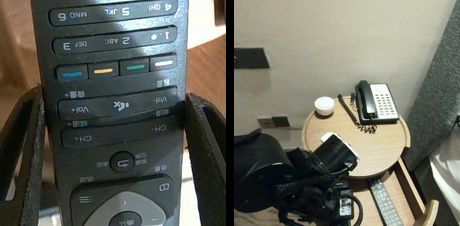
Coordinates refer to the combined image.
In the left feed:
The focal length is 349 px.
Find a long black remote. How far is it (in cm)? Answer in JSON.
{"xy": [115, 22], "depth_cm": 9.7}
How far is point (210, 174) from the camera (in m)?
0.08
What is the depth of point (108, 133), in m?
0.11
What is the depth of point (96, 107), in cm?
10.4
